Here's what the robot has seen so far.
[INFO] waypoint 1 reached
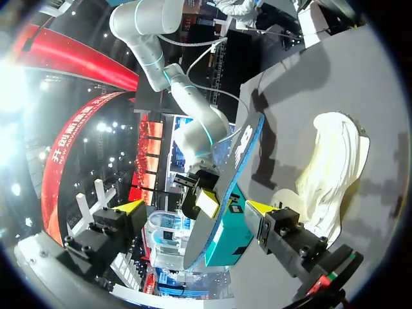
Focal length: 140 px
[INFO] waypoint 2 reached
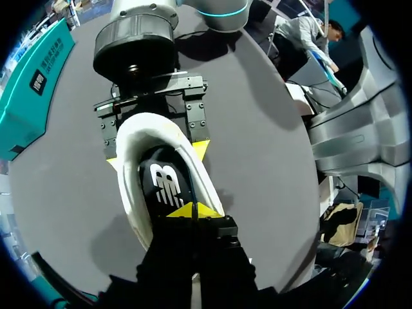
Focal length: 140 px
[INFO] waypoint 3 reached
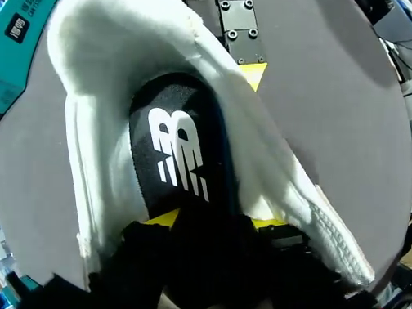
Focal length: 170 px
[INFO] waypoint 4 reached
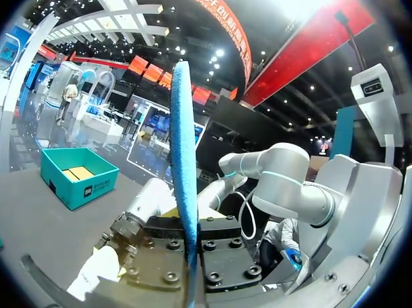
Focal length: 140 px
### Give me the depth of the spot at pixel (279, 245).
1.03 metres

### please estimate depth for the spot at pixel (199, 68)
5.72 metres

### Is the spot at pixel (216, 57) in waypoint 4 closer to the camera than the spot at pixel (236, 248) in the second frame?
no

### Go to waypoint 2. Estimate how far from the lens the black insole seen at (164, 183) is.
0.15 metres

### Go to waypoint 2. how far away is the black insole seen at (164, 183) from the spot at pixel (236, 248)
0.10 metres

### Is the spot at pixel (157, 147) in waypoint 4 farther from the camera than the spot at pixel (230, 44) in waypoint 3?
yes

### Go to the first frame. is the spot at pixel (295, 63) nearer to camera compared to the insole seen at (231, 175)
no

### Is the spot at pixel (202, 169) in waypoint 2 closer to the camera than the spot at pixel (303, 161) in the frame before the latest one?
yes

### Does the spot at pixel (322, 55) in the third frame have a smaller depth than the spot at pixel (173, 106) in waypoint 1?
yes

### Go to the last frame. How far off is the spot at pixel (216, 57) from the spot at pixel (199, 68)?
1.27 metres

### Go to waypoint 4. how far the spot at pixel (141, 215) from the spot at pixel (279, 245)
1.33 metres

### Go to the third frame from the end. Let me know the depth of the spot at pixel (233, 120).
0.23 metres

